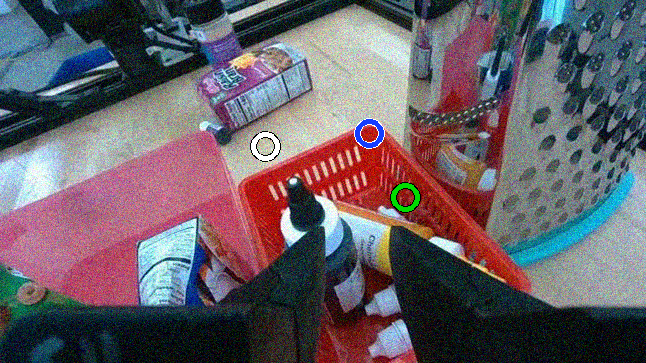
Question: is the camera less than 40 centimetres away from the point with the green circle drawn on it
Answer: yes

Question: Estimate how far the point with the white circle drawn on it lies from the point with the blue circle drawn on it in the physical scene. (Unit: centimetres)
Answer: 13.8 centimetres

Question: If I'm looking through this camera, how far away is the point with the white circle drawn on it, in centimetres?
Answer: 33.9 centimetres

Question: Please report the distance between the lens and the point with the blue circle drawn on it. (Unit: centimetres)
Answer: 23.8 centimetres

